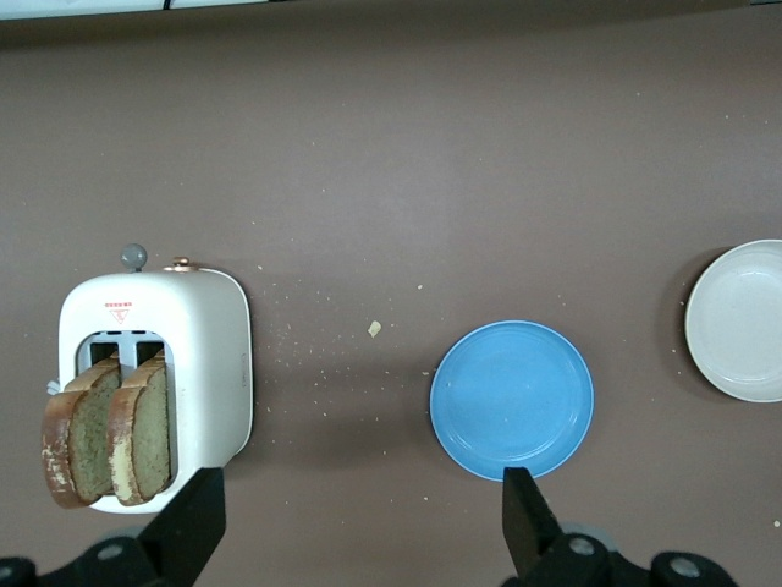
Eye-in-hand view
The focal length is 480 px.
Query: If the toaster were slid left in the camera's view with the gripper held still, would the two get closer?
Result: no
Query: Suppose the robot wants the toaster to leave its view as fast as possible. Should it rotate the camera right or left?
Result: right
